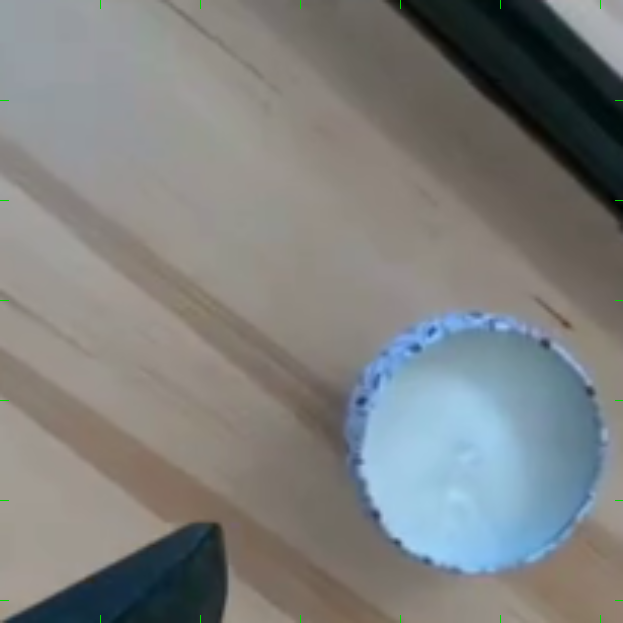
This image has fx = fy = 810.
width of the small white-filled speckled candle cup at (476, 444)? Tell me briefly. Close to 58 mm.
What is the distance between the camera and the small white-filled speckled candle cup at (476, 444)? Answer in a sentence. It's about 194 mm away.
